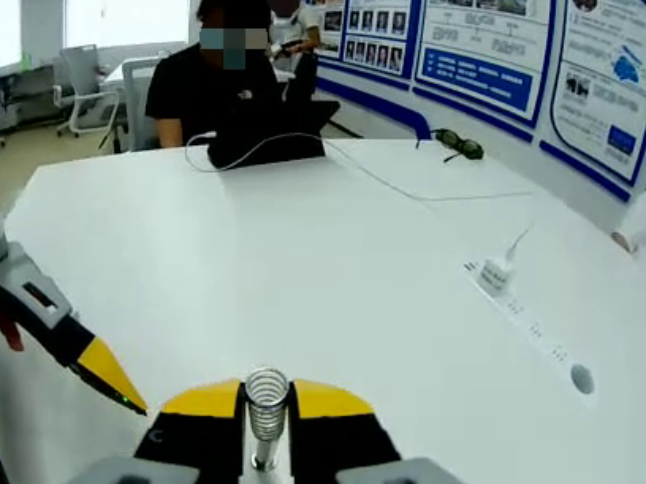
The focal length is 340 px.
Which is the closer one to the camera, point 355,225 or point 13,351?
point 13,351

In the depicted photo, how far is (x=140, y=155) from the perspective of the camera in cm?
55.0

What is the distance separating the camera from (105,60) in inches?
124.78

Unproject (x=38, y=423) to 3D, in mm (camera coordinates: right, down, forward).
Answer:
(-192, 136, 145)

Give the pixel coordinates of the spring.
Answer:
(263, 404)

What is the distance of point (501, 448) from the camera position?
0.202m

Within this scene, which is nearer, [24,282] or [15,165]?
[24,282]

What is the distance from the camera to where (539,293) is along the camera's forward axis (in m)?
0.381

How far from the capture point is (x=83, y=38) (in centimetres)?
283.1

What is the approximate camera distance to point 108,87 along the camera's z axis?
146.9 centimetres

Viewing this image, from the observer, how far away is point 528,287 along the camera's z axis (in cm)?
39.0

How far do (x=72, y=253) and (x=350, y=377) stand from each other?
0.319 m

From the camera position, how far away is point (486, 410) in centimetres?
23.3

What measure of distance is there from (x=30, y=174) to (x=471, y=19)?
3.689 meters

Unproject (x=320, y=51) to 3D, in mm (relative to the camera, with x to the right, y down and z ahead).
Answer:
(46, -2361, 3677)

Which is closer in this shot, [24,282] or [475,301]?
[24,282]

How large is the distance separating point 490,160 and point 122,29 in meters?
4.431

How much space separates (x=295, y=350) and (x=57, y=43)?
15.731 feet
